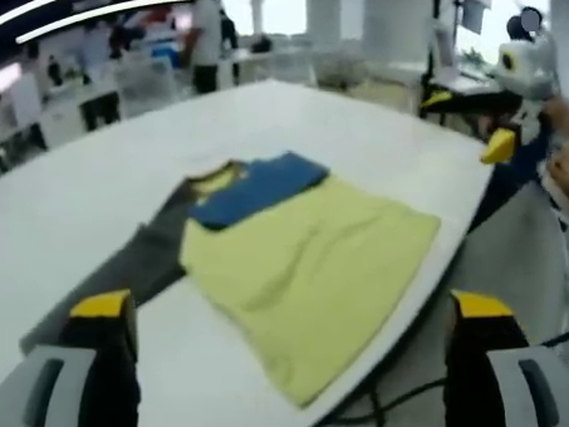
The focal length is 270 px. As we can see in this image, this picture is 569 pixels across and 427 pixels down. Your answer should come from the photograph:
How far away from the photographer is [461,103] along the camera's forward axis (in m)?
0.289

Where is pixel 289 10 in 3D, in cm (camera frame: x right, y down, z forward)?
(9.0, -424.8, 445.8)

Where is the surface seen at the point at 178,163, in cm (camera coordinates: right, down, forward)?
(-26.2, -11.9, 61.9)

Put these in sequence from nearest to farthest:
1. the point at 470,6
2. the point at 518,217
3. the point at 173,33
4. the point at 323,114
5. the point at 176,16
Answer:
the point at 518,217 < the point at 323,114 < the point at 470,6 < the point at 176,16 < the point at 173,33

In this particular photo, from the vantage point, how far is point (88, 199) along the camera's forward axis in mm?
503

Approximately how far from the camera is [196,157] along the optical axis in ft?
2.099

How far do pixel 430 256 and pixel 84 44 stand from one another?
4553mm

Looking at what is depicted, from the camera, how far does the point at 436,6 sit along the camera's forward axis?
2.283 ft

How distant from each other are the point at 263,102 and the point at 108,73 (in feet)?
5.225

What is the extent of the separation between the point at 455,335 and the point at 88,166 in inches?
34.23

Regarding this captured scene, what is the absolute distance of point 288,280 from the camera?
34.8 centimetres

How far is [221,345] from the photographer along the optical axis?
0.279 metres

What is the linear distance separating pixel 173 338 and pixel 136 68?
1.997 meters

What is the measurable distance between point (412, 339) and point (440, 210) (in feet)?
0.888

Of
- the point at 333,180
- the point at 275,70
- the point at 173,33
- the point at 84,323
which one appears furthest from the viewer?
the point at 173,33

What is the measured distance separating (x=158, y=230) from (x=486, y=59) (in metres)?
4.039

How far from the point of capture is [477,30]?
47.76 inches

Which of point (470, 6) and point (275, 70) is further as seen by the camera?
point (275, 70)

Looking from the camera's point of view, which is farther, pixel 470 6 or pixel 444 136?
pixel 470 6

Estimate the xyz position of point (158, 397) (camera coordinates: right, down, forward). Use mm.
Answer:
(-137, 208, 219)

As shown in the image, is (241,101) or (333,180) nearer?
(333,180)

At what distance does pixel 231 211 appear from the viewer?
18.14 inches

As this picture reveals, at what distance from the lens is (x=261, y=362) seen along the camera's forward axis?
0.261 meters
